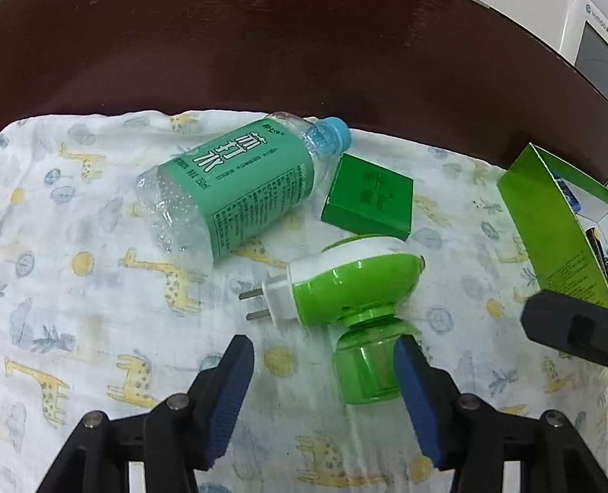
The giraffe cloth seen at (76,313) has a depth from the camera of 14.1 cm.
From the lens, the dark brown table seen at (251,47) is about 18.2 cm away.
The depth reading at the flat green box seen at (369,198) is 20.3 cm.
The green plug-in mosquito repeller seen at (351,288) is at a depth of 12.9 cm.
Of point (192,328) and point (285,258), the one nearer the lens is point (192,328).
